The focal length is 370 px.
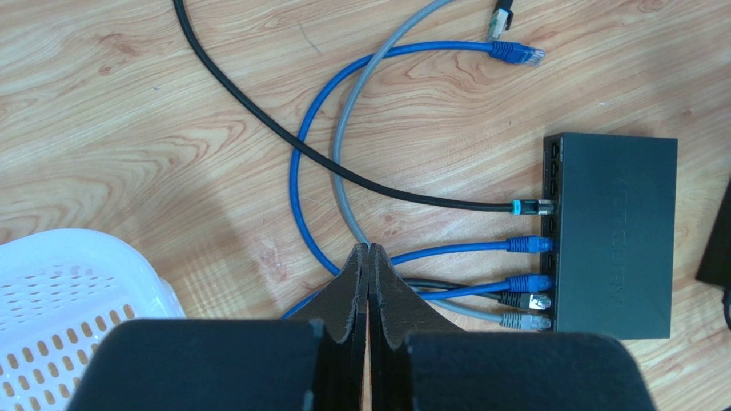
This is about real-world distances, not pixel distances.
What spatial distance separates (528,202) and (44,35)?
35.4 centimetres

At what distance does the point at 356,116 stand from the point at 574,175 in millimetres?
168

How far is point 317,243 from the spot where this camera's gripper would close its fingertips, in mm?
130

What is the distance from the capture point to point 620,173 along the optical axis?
280mm

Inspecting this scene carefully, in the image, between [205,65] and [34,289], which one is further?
[205,65]

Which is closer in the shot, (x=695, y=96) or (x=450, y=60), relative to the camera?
(x=450, y=60)

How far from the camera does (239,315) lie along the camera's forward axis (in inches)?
10.49

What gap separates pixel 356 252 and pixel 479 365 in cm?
10.4

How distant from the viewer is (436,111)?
28.4cm

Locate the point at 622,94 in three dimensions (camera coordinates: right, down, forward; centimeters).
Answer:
(21.1, -9.6, 30.6)

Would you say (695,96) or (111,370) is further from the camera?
(695,96)

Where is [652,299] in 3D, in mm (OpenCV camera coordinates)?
(220, 71, 287)

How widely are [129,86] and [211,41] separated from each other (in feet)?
0.209

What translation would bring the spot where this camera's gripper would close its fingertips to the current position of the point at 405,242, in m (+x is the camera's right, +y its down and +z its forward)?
(0.027, 0.006, 0.134)

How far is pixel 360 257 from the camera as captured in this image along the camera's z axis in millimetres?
127

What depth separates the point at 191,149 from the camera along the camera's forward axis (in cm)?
25.9

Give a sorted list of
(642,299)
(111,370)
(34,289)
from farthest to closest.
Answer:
1. (642,299)
2. (34,289)
3. (111,370)

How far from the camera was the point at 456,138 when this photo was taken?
28.6cm

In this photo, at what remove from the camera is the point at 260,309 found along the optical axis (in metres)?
0.269

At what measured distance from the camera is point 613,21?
0.303 m

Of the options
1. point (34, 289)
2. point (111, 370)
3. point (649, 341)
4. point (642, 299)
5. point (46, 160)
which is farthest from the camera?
point (649, 341)

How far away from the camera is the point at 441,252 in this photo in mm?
275

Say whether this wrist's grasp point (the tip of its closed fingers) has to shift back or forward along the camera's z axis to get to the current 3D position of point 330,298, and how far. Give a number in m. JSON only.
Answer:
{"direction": "back", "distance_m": 0.058}

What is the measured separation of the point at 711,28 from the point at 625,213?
0.190 m

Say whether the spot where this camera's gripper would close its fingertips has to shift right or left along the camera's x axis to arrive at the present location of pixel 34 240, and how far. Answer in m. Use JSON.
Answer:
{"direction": "left", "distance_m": 0.138}

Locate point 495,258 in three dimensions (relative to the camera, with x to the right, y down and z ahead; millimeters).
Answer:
(99, 40, 294)

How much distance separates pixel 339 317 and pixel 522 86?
0.278 m
